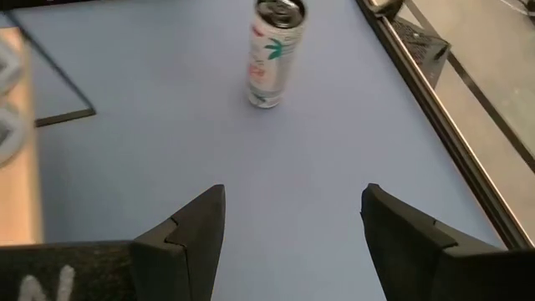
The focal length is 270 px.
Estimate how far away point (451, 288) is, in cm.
5.8
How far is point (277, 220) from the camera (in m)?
0.351
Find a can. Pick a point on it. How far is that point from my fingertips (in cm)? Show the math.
Where the fingertips would meet: pixel (296, 198), depth ≈ 10.9 cm
Can: pixel (272, 51), depth ≈ 30.4 cm
Forward = object depth - fingertip depth = 30.4 - 10.9 = 19.5 cm
Right of the fingertips ≈ -0.9 cm
Down from the fingertips ≈ -13.2 cm
Distance = √(forward² + right² + down²) = √(19.5² + (-0.9)² + (-13.2)²) = 23.6 cm
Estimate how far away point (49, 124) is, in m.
0.372
